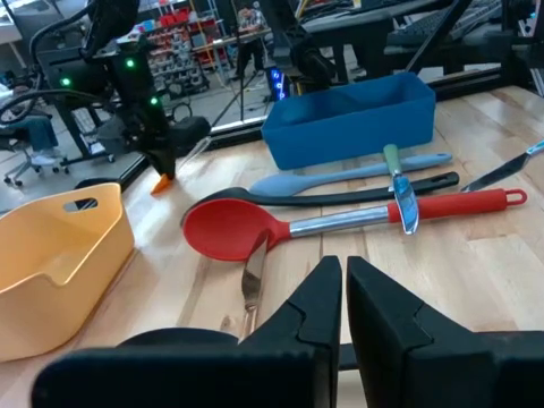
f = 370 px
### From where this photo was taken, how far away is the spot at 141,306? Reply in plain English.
Close to 37.0 cm.

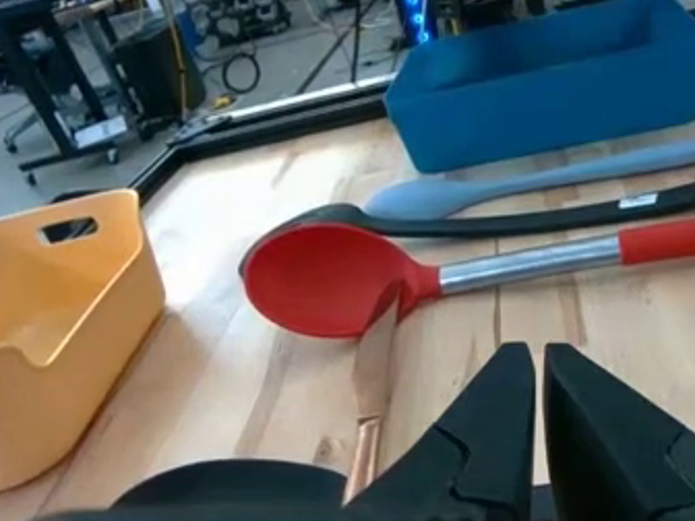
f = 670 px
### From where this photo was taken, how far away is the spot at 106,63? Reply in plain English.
Close to 438.7 cm.

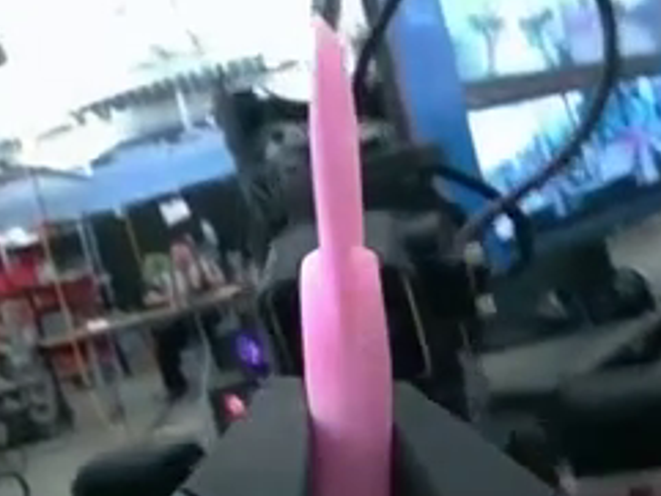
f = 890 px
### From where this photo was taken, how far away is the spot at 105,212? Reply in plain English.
Close to 551.1 cm.

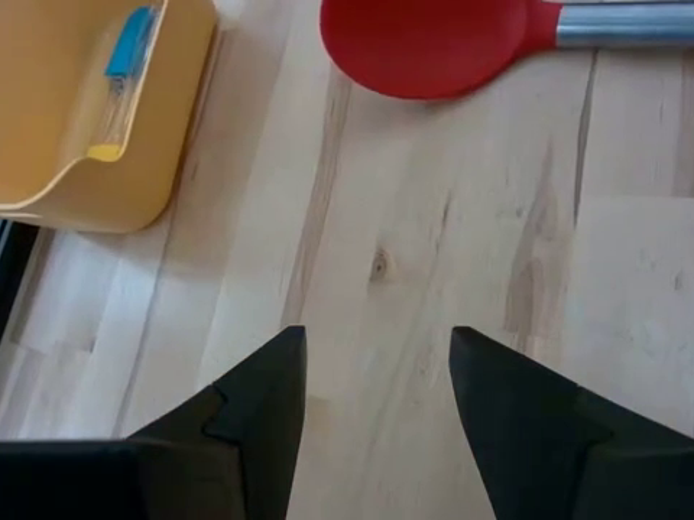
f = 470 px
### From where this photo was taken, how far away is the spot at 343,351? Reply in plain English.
Close to 22.5 cm.

